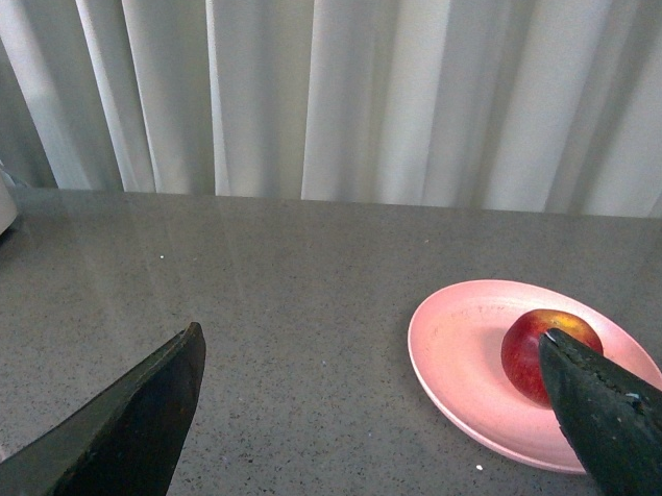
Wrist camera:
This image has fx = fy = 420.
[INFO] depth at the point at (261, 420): 356 millimeters
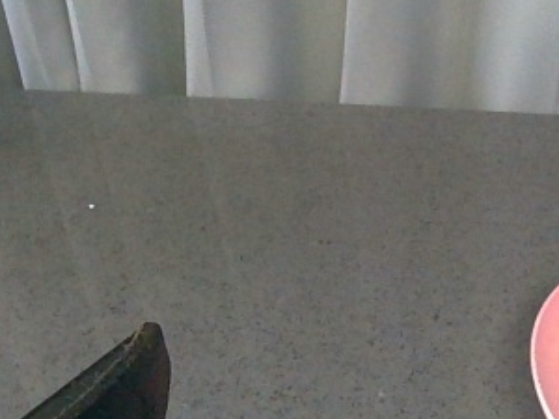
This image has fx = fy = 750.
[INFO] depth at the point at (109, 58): 761 millimeters
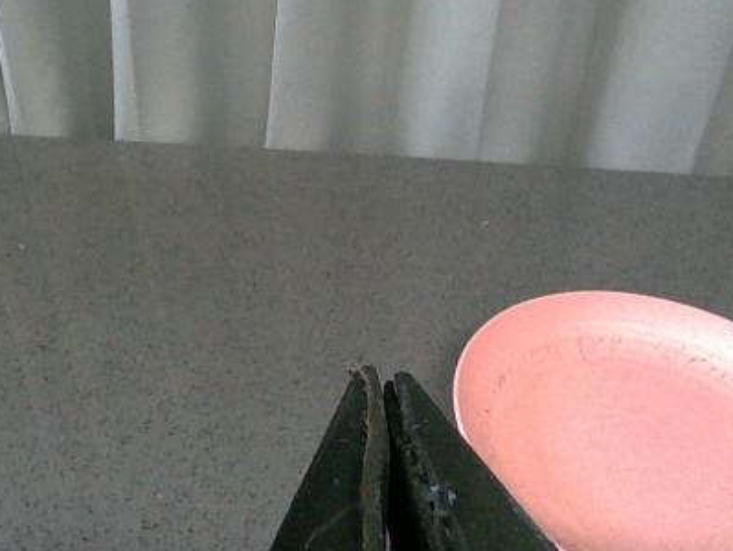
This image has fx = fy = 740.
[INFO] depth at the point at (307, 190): 666 millimeters
